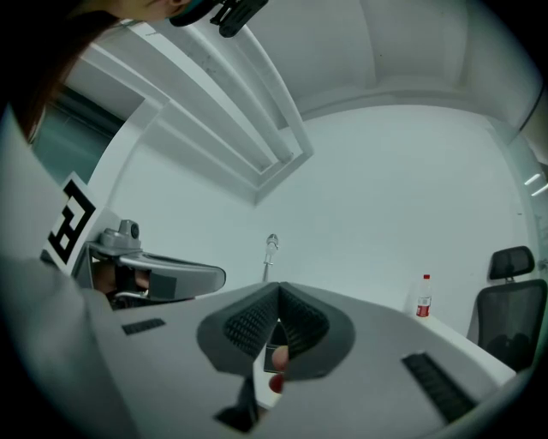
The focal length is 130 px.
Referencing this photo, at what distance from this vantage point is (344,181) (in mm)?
782

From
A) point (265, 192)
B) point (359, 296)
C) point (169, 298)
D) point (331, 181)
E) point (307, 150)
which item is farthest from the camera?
point (265, 192)

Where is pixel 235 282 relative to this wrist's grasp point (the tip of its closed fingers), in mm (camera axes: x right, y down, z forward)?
(-286, 412, 758)

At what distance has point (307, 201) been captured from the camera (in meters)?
0.88

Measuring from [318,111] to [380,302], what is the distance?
1904 millimetres

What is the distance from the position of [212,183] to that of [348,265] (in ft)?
3.19

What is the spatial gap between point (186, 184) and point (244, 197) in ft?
1.52

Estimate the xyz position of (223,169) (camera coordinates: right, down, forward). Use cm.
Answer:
(-38.0, -35.9, 87.0)

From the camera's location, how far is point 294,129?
77.9 cm

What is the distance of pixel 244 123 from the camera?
34.51 inches

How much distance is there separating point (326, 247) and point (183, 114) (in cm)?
123.9

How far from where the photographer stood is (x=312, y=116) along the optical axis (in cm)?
127.7

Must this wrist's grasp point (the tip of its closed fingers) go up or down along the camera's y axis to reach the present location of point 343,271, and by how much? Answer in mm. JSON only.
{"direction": "down", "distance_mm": 241}

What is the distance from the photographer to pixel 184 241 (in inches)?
24.13

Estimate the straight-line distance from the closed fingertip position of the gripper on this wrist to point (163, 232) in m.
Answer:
0.69

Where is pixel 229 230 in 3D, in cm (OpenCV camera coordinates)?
(-32.5, 8.1, 87.9)

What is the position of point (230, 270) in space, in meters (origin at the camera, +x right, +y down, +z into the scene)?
(-0.317, 0.363, 0.843)

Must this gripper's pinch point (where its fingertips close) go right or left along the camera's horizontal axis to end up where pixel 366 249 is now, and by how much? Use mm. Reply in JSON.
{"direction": "right", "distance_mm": 505}

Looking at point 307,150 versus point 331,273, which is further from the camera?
point 307,150

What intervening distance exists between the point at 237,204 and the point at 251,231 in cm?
25.5

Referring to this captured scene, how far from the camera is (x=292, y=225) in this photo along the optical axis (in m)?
0.89

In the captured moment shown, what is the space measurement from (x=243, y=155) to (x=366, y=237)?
109.7 centimetres

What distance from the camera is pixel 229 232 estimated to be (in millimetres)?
877

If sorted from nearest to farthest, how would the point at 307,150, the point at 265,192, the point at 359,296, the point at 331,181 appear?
the point at 359,296 < the point at 331,181 < the point at 307,150 < the point at 265,192

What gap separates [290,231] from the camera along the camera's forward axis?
2.889 feet

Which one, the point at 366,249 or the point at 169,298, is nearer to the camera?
the point at 169,298

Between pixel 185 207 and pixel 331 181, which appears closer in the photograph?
pixel 185 207
